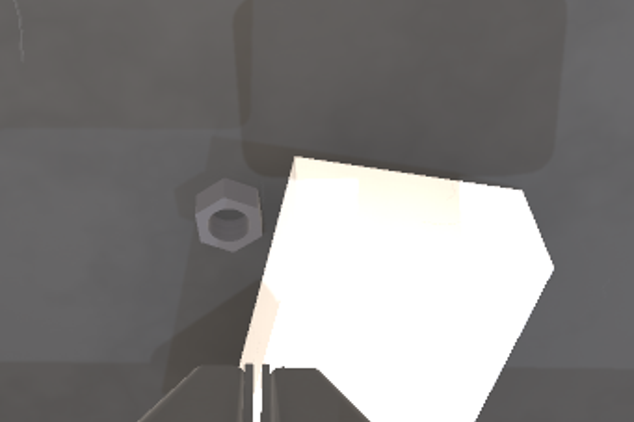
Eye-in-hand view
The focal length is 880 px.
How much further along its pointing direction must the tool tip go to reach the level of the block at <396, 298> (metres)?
~0.040 m

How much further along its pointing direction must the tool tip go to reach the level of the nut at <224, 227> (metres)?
~0.062 m

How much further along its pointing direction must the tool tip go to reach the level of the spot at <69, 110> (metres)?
~0.063 m

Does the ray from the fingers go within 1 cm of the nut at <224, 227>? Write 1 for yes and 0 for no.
0

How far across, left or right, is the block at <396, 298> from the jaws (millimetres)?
26 mm right

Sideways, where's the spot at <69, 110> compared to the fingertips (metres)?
0.038 m left

